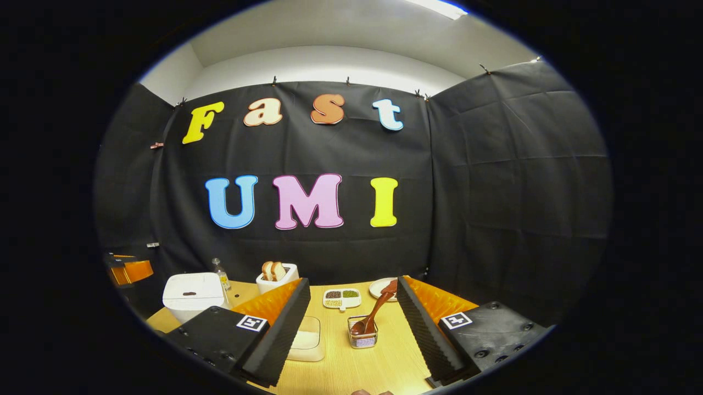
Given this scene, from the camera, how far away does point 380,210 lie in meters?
0.975

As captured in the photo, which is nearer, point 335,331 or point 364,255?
point 335,331

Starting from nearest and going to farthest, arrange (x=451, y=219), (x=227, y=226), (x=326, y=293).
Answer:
(x=326, y=293), (x=227, y=226), (x=451, y=219)

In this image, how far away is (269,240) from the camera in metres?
0.826

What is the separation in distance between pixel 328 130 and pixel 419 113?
77.1 cm

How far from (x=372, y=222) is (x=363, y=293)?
434 mm

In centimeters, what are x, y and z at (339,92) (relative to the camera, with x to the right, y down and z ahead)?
(-8.6, -83.4, 96.8)

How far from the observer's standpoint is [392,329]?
1.345 ft

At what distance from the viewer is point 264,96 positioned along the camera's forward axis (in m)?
0.807

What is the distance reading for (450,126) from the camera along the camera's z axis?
0.999 m

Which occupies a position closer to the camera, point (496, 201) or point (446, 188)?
point (496, 201)

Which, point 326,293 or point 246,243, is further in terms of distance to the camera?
point 246,243

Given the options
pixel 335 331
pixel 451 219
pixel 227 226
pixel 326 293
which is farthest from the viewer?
pixel 451 219

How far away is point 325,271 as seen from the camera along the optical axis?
879 mm

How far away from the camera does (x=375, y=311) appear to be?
0.388 m

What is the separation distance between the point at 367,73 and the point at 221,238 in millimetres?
1725

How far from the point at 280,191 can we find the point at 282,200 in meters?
0.055

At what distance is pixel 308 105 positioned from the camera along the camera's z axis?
0.900 meters

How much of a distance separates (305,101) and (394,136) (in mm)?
628

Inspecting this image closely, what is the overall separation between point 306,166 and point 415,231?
30.30 inches

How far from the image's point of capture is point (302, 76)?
2.966ft

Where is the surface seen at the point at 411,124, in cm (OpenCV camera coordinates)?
(43.0, -63.3, 111.5)

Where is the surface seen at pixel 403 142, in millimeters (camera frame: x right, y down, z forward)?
(341, -441, 1071)
